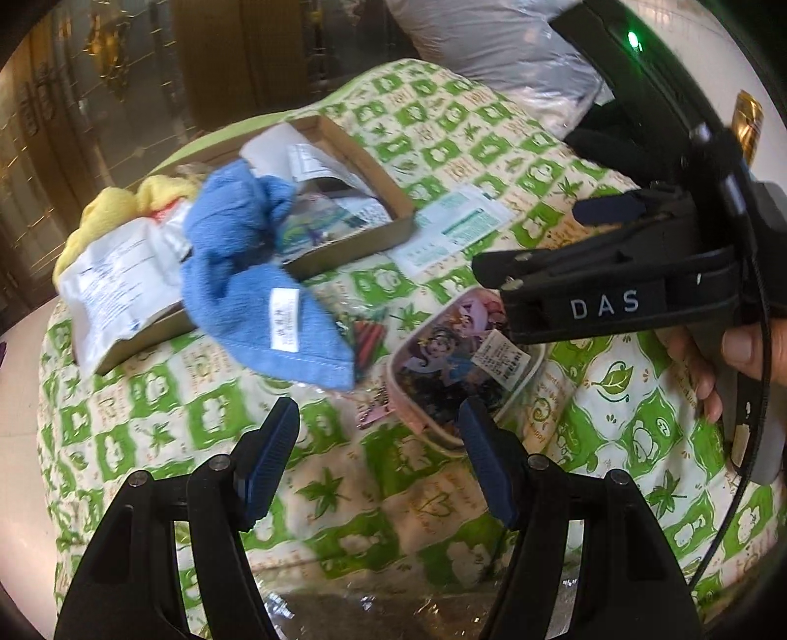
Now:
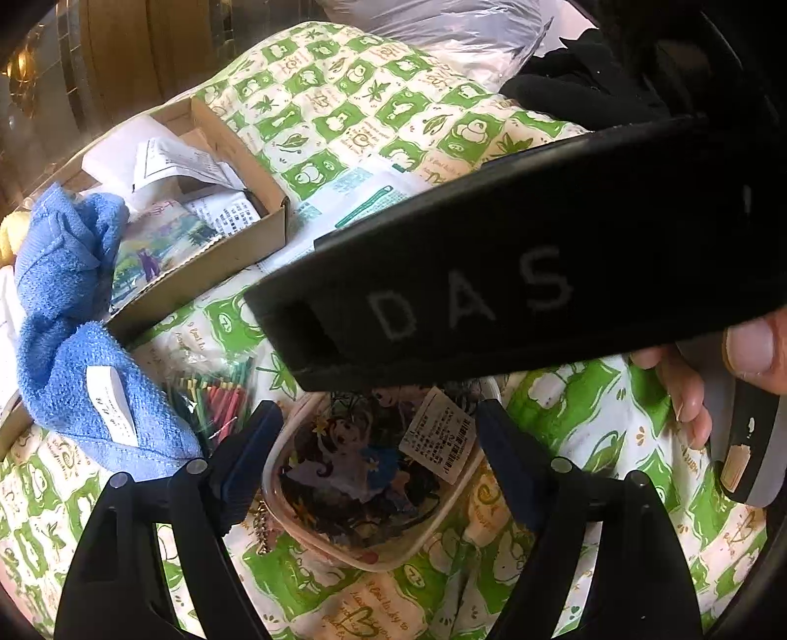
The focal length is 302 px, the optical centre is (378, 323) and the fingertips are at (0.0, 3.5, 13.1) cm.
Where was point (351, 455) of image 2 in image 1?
[440, 358]
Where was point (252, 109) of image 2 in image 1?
[370, 133]
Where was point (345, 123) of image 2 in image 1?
[446, 156]
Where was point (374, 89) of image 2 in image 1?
[468, 130]
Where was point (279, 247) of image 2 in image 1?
[400, 242]
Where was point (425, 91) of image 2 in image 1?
[507, 136]
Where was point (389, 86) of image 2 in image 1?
[479, 129]
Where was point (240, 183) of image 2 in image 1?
[370, 191]
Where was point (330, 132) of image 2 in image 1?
[434, 161]
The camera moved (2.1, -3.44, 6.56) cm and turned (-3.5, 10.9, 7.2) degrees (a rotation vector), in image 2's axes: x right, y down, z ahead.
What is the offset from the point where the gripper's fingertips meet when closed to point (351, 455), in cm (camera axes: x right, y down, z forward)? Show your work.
Match in image 1: (440, 358)
Lens distortion: small
Corrected for the turn = (440, 358) rotated by (3.5, -10.9, -7.2) degrees = (384, 335)
Parallax in y = 335 - 455 = -120 px
Pixels from centre = 335 - 323 = 12 px
Depth = (focal length * move down - pixels from centre * move ahead) / parallax = (302 * (-3.44) - 12 * 6.56) / (-120) = (-1038.88 - 78.72) / (-120) = -1117.6 / (-120) = 9.3 cm
Right of the camera: about -0.9 cm
Down from the camera: about 4.4 cm
Offset = (right, down, depth) - fingertips = (-0.9, 4.4, 9.3) - (0.0, 3.5, 13.1) = (-0.9, 0.9, -3.8) cm
Is that point where the fingertips would close? maybe
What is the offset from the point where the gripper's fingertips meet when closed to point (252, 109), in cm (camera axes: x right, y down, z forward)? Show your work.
Match in image 1: (370, 133)
Lens distortion: too large to triangulate
Estimated depth: about 19.2 cm
Right of the camera: about -10.7 cm
Down from the camera: about -18.2 cm
Offset = (right, down, depth) - fingertips = (-10.7, -18.2, 19.2) - (0.0, 3.5, 13.1) = (-10.7, -21.7, 6.1) cm
Is that point where the fingertips would close? no
